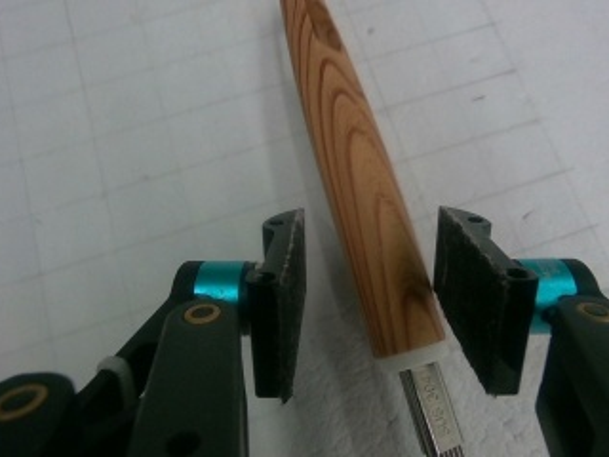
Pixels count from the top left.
Give the depth of pixel (406, 193) relative to the camera.
A: 0.07 m
B: 0.23 m
C: 0.40 m
D: 0.13 m
D

In terms of distance to the camera, which is greater: pixel (316, 238) or pixel (61, 50)?
A: pixel (316, 238)
B: pixel (61, 50)
B

How distant is pixel (61, 50) from pixel (406, 193)?
A: 0.13 m
B: 0.06 m
A

Pixel (396, 225) and pixel (509, 71): distance?
A: 0.09 m
B: 0.18 m
A

Need to know the nearer one: pixel (509, 71) or pixel (299, 84).
A: pixel (509, 71)
B: pixel (299, 84)
B

What's the distance to pixel (391, 397) from the camera position?
A: 0.06 m
B: 0.11 m
B

